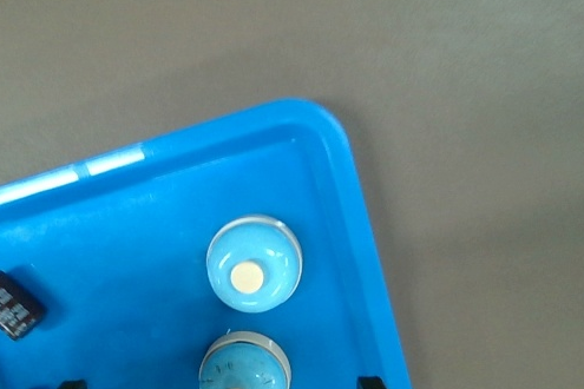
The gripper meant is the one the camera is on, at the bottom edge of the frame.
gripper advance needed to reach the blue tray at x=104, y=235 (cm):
16.9
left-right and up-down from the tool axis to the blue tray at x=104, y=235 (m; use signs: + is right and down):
[-0.094, -0.030]
